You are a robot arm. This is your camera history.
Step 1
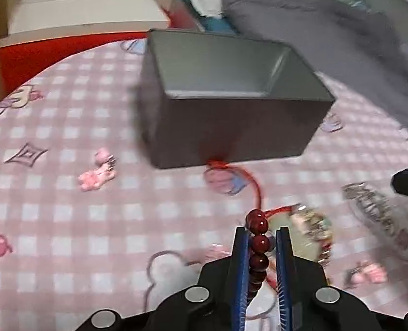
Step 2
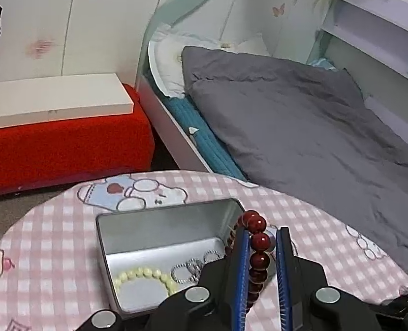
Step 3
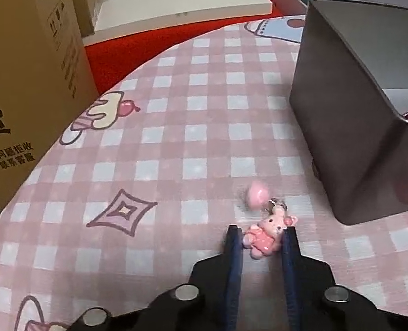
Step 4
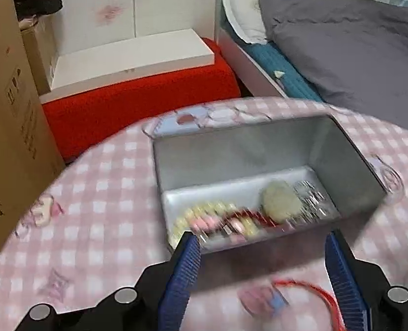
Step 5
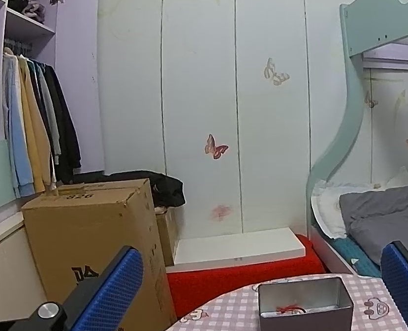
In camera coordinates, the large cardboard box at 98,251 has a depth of 95.1 cm.
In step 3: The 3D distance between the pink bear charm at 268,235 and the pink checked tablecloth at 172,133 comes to 7.8 cm.
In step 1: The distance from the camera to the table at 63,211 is 18.6 cm.
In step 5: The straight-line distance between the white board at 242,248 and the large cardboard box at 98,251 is 77.8 cm.
